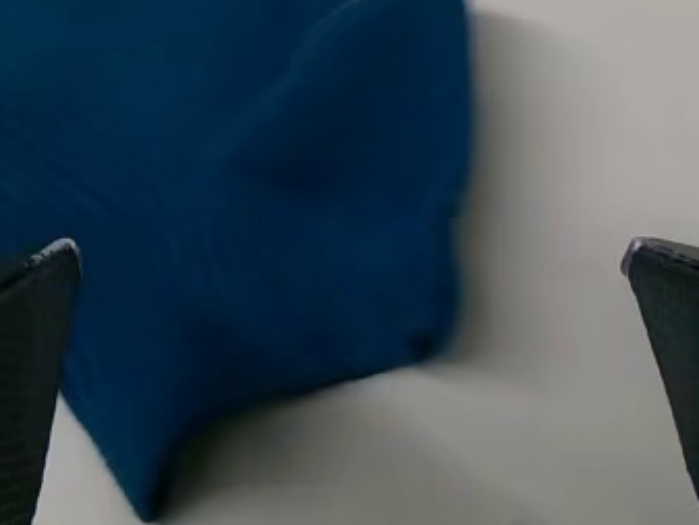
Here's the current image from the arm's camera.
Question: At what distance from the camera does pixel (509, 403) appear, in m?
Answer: 0.117 meters

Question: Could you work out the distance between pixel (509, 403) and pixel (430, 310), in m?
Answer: 0.017 meters

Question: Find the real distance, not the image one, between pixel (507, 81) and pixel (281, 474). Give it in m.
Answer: 0.073 meters

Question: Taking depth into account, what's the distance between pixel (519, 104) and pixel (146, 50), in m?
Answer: 0.070 meters

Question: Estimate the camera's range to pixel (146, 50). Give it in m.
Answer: 0.150 meters

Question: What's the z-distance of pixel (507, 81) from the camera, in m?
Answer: 0.137 meters

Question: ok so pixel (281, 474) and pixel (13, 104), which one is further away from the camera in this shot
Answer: Pixel (13, 104)

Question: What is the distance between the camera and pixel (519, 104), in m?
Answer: 0.134 meters

